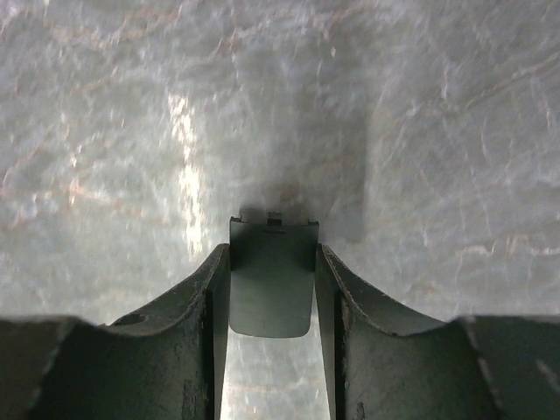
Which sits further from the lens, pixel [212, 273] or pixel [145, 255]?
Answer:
pixel [145, 255]
